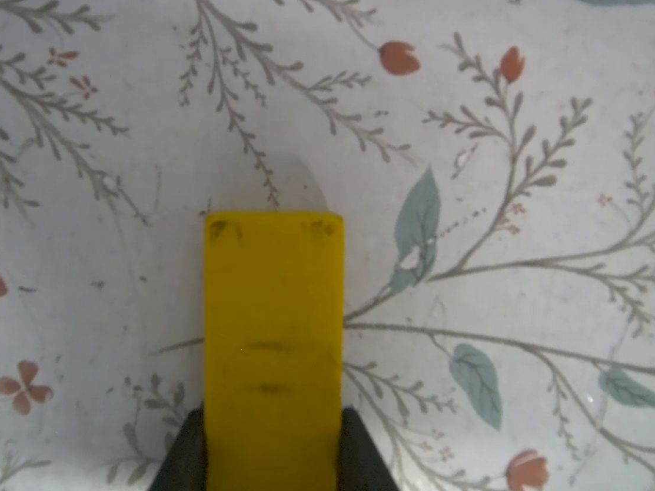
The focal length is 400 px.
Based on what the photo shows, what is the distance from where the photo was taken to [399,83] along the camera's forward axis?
9.3cm

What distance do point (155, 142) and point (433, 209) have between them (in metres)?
0.07

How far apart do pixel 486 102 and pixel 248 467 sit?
0.09 m

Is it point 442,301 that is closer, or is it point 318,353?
point 318,353

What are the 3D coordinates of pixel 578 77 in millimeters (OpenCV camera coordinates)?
(59, -38, 101)

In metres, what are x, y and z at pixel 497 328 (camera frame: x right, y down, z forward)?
(0.041, 0.019, 0.108)

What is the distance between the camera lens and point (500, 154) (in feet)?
0.33

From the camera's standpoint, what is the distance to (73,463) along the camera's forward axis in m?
0.09

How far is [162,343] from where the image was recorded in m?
0.09

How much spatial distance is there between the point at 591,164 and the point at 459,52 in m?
0.04

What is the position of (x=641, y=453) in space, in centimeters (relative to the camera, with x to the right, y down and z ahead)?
(7.9, 4.9, 12.1)

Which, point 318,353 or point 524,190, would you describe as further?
point 524,190

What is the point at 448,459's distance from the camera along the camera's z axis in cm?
11.1

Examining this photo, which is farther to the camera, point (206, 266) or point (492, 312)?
point (492, 312)

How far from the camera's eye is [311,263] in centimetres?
8.1

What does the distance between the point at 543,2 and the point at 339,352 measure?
0.09 metres

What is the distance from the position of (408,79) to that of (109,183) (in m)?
0.07

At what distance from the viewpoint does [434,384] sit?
0.351ft

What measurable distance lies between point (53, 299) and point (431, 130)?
0.10 meters

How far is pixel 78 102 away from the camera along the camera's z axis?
8.0 cm

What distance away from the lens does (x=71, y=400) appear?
9.1cm
